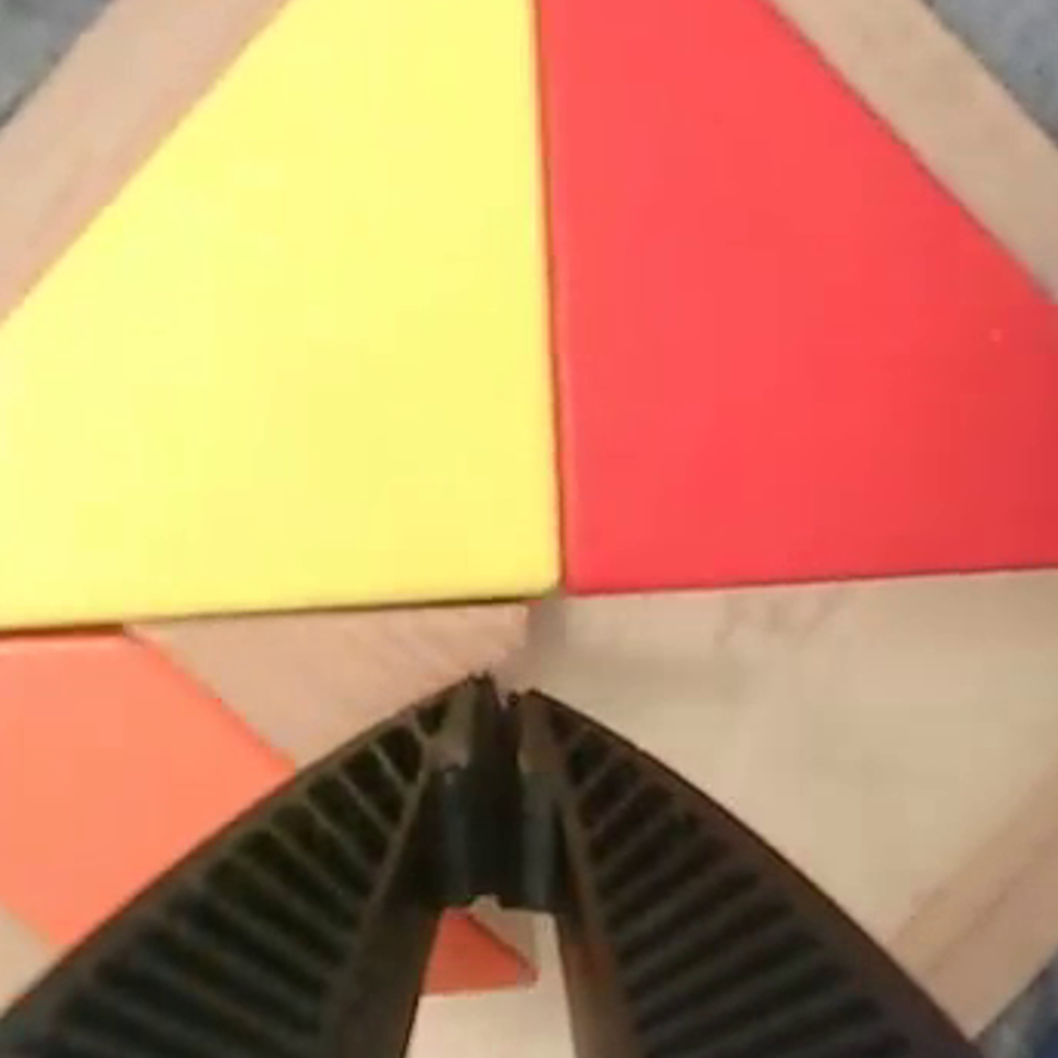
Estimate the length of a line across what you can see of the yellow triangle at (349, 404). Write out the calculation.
True size ~ 4.8 cm
Endpoints: (118, 197), (549, 582)
Apparent size = sqrt((549 - 118)**2 + (582 - 197)**2) = 578 px
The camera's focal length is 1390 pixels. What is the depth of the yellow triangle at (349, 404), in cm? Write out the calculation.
Depth = focal length * true size / apparent size = 1390 * 4.8 / 578 = 11.5 cm
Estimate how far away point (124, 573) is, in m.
0.118
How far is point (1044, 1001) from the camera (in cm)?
15.1
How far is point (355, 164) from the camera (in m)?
0.115
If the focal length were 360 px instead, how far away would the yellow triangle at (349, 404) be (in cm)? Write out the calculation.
Depth = focal length * true size / apparent size = 360 * 4.8 / 578 = 3.0 cm
